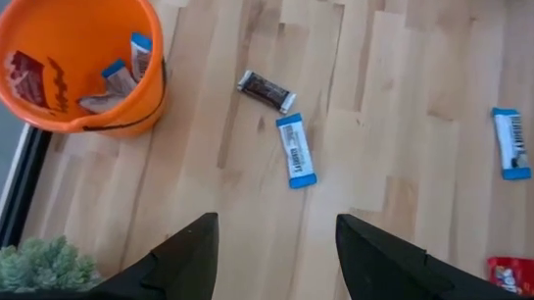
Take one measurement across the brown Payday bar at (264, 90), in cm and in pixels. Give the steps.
Actual size ≈ 7.6 cm
Opposite edges: (241, 78), (291, 104)
Apparent size = √((291 − 241)² + (104 − 78)²) = 56 px
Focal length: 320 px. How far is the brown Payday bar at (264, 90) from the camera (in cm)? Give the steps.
Depth = focal length × actual size ÷ apparent size = 320 × 7.6 ÷ 56 = 43.4 cm
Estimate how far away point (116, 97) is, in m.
0.393
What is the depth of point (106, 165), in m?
0.423
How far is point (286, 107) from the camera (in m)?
0.423
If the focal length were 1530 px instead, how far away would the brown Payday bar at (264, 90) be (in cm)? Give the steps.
Depth = focal length × actual size ÷ apparent size = 1530 × 7.6 ÷ 56 = 207.6 cm
